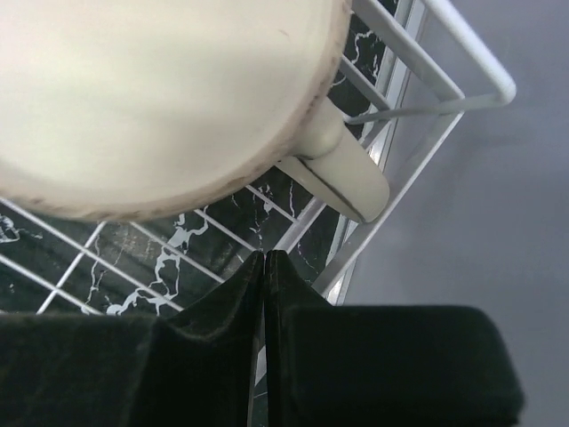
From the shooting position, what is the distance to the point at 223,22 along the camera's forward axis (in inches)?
2.89

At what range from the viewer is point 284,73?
0.250 feet

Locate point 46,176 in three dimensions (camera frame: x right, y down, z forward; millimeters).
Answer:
(-50, -8, 73)

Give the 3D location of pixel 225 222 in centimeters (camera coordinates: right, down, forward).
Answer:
(-4.0, 0.4, 23.7)

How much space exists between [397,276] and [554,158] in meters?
0.114

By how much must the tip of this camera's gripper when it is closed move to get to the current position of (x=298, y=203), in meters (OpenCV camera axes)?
(0.017, -0.026, 0.094)

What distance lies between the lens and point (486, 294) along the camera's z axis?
16.8cm

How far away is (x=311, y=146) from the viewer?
8.9 cm

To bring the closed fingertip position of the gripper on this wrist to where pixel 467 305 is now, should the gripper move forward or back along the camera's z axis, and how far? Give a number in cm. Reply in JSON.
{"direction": "forward", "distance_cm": 2.7}

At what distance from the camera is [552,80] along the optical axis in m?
0.160

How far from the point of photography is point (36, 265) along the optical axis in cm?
22.1

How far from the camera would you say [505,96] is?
0.112 m

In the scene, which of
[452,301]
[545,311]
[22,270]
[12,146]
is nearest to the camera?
[12,146]

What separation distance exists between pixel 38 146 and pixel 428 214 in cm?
20.3

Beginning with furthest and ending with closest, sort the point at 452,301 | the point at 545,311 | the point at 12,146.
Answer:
the point at 452,301 > the point at 545,311 > the point at 12,146

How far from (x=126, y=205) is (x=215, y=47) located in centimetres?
3.9

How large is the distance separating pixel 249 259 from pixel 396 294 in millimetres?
138

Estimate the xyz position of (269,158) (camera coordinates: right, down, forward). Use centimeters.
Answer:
(-0.4, -1.3, 8.1)

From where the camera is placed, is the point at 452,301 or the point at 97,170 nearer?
the point at 97,170

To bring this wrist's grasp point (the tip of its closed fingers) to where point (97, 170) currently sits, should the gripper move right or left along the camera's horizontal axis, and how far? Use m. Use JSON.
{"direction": "left", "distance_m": 0.032}

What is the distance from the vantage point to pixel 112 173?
0.075m

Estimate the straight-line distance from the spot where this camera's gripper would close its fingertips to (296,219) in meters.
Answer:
0.099

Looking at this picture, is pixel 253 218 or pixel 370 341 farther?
pixel 253 218

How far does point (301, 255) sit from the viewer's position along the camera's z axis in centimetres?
25.3

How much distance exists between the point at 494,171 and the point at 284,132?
5.78 inches

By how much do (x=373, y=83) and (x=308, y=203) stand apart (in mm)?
92
